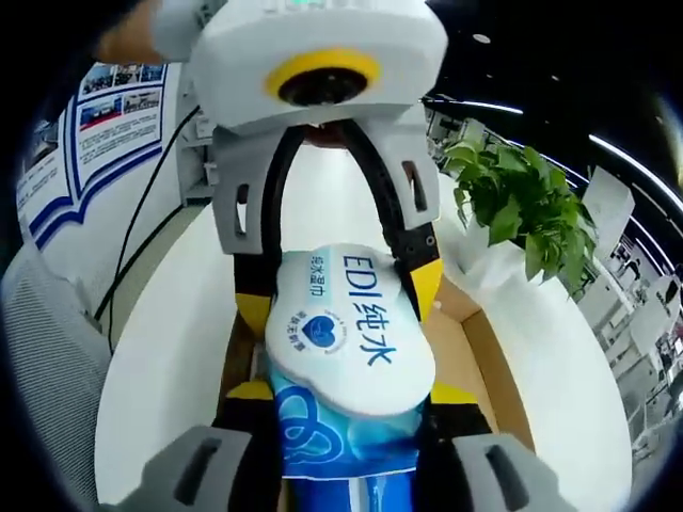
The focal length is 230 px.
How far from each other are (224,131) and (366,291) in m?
0.103

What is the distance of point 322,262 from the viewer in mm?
124

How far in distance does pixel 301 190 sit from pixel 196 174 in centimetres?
215.8

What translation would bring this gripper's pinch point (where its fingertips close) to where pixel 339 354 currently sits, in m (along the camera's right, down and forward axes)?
(-0.016, -0.025, -0.044)

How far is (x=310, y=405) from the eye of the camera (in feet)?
0.244

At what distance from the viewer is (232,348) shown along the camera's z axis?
147mm

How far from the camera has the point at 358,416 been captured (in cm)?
7.1

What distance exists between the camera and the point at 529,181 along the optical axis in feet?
0.886

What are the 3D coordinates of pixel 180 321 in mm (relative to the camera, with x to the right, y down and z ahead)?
(-229, 62, 234)

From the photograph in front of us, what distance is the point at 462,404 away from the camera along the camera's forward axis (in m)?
0.071

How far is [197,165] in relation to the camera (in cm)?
181.6

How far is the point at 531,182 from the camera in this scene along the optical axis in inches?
10.55

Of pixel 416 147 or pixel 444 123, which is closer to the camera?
pixel 416 147

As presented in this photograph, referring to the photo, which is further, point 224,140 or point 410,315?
point 410,315

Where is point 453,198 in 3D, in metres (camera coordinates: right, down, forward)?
(0.463, -0.351, 0.910)

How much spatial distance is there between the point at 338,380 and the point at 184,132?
242.5 cm

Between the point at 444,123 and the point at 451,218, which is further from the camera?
the point at 444,123

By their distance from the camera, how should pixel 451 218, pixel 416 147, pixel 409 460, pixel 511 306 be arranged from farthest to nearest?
pixel 451 218 → pixel 511 306 → pixel 416 147 → pixel 409 460

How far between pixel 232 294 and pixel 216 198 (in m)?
0.236

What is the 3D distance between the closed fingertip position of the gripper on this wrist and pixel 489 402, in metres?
0.212

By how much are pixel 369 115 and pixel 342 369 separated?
0.102 meters

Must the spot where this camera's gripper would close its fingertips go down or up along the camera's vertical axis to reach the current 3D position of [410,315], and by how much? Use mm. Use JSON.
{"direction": "up", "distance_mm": 36}

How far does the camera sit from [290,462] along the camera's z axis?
0.203 ft

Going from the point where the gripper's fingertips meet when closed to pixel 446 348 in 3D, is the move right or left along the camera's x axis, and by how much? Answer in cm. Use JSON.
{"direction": "right", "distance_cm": 9.4}

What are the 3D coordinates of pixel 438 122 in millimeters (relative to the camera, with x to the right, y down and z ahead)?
(2506, -4456, 5048)

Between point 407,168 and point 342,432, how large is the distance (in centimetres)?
11.7

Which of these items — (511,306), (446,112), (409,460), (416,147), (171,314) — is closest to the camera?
(409,460)
